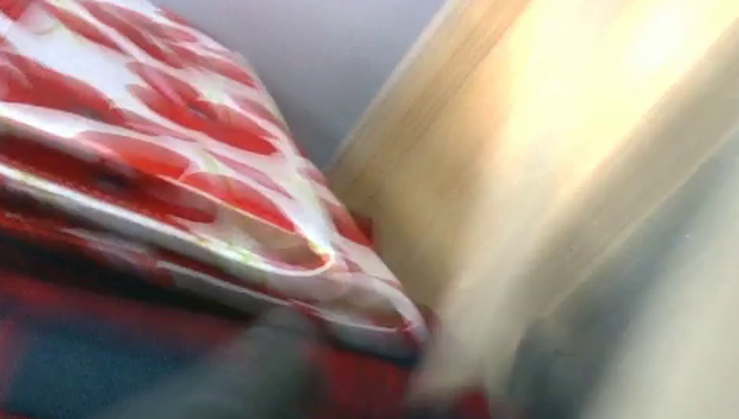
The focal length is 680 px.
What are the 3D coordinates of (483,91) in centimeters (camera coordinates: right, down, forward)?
(8.5, -8.6, 49.7)

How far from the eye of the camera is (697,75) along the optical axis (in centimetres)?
29.2

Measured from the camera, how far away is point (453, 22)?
49.1 cm

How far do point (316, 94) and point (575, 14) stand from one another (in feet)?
0.722

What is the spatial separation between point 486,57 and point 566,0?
0.072 meters

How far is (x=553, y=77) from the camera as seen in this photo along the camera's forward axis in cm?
43.5

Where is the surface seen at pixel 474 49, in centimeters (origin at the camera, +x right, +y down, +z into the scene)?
(7.8, -11.7, 50.2)

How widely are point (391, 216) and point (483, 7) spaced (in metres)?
0.168

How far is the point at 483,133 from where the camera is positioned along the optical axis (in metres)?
0.476

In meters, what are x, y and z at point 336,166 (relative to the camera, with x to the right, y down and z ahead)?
(-0.025, -0.034, 0.550)

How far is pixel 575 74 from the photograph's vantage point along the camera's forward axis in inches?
16.49

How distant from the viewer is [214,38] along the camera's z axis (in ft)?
1.740

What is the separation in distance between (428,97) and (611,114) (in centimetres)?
17.4

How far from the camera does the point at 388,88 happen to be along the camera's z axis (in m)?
0.564

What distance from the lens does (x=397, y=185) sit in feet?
1.765

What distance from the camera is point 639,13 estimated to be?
1.288 feet
